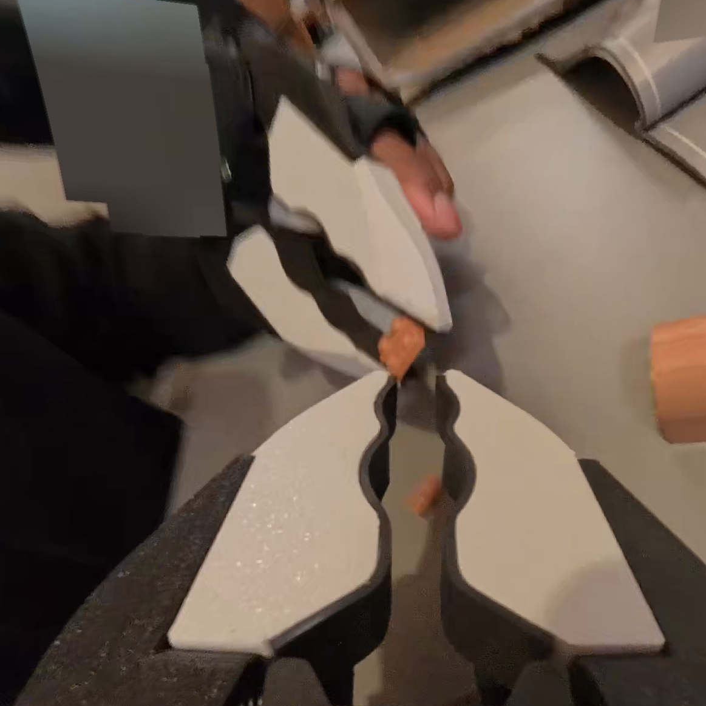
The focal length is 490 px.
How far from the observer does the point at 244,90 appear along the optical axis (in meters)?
0.185

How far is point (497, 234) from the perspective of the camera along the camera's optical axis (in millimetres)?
256

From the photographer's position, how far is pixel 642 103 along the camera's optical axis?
0.208 metres

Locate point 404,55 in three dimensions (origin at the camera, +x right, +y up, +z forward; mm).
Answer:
(57, 275, 497)

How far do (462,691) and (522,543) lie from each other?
0.099m

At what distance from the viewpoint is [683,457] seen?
0.134 m

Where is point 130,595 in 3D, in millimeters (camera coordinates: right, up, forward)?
(-30, -34, 70)

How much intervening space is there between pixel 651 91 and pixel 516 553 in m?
0.221

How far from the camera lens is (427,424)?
21.0 centimetres

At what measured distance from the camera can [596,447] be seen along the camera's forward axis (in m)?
0.154

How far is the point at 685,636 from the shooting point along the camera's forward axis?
5.5cm

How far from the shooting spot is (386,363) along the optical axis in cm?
15.1

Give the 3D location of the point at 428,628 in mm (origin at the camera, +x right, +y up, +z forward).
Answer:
(27, -95, 154)

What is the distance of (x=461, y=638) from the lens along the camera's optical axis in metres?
0.069
